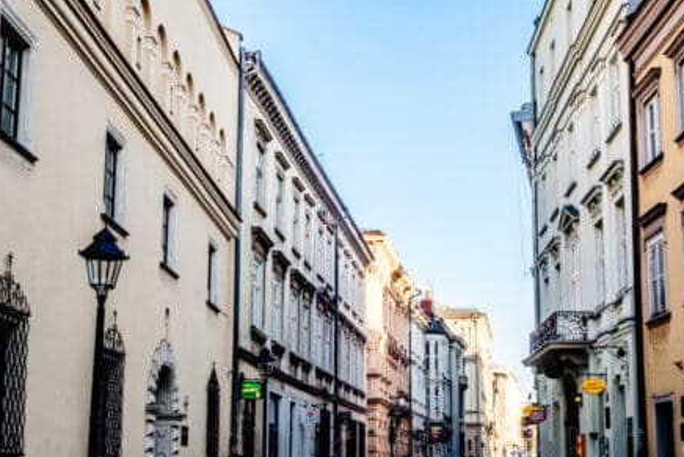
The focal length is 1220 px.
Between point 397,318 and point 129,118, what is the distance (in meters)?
57.7

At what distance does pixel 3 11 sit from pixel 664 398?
15074 millimetres

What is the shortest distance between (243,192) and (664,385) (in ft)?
44.1

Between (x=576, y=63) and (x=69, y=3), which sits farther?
(x=576, y=63)

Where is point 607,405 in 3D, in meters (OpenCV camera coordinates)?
(6.30, 4.20, 28.64)

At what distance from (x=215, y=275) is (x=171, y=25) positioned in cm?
731

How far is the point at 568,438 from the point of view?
1392 inches

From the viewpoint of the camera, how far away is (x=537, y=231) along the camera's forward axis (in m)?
42.6

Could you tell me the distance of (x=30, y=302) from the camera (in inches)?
640

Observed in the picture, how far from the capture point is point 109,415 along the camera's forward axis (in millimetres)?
20314

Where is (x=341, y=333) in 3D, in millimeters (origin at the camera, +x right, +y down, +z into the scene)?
(-28, 4563, 52915)

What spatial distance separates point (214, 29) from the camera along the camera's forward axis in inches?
1159

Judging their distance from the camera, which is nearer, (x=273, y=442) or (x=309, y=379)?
(x=273, y=442)

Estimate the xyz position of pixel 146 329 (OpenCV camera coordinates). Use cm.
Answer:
(-360, 185, 2263)

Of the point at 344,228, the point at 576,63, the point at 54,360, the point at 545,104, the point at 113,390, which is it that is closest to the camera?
the point at 54,360

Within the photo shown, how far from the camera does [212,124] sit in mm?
29494

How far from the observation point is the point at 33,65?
16.3m

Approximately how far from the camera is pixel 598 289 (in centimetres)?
3006

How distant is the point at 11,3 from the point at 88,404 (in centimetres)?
661

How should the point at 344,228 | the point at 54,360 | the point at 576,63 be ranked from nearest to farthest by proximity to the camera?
the point at 54,360 → the point at 576,63 → the point at 344,228

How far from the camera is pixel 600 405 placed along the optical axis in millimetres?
29609

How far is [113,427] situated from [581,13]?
59.4ft

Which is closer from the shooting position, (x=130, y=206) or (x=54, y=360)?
(x=54, y=360)
